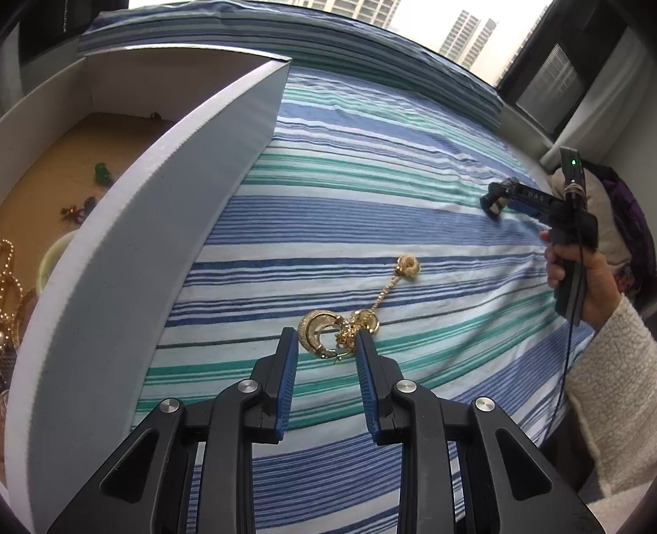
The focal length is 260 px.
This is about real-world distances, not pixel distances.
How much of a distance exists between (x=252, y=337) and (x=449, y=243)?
0.226 m

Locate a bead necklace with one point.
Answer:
(2, 281)

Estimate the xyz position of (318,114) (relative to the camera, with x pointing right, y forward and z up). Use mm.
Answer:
(-14, 333, 220)

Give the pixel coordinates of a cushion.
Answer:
[599, 213]

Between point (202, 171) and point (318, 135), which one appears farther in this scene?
point (318, 135)

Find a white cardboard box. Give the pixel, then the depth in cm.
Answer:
[127, 252], 8.3 cm

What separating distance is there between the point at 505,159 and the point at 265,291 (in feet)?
2.392

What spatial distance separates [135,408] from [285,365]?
0.115 metres

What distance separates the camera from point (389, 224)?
0.255 m

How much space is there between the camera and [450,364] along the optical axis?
19.5cm

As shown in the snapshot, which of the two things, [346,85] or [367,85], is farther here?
[367,85]

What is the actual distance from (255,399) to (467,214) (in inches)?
13.66

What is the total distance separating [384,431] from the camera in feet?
0.205

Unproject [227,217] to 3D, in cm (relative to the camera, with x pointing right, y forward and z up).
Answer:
(-8.2, 20.1, 4.0)

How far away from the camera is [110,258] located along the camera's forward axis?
0.236 feet

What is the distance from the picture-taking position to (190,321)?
15.2 centimetres

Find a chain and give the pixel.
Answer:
(384, 292)

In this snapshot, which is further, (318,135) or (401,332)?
(318,135)

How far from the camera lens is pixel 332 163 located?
278 millimetres

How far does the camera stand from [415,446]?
50mm

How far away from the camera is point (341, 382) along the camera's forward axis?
0.537 ft
